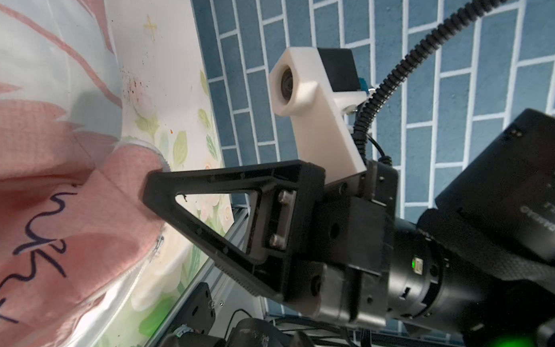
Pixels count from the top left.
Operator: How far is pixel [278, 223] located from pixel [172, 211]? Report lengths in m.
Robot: Somewhere around 0.052 metres.
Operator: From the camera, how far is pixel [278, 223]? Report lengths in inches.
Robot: 5.3 inches, roughly.
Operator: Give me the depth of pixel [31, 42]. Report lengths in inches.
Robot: Pixel [31, 42] sits about 4.0 inches away.
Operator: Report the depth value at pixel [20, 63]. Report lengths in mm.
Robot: The depth is 97 millimetres.
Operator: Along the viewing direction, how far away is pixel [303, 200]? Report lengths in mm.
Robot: Roughly 131 millimetres.
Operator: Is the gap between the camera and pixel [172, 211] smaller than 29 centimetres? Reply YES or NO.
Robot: YES.
